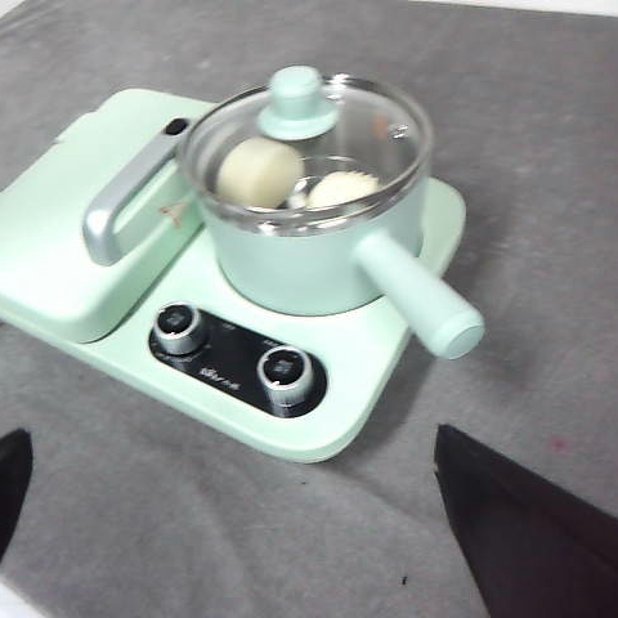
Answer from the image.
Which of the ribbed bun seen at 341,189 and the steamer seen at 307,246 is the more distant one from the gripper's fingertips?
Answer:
ribbed bun
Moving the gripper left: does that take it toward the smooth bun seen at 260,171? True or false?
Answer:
false
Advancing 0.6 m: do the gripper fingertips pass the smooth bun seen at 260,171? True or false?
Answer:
true
